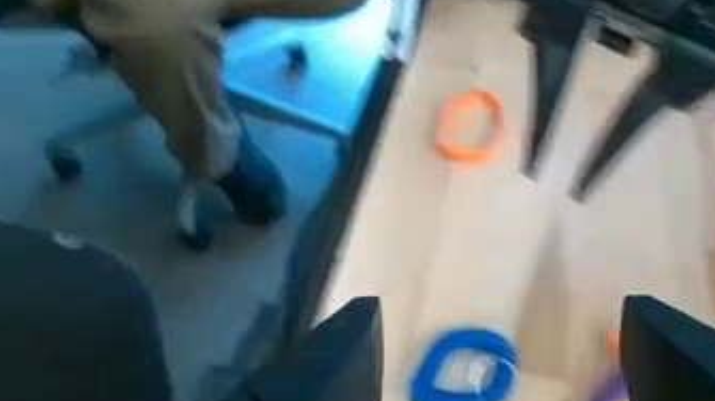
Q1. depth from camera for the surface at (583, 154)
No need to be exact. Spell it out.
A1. Forty-five centimetres.

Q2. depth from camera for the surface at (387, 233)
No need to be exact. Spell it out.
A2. Forty-one centimetres.

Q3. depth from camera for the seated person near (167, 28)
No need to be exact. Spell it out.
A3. One hundred centimetres.

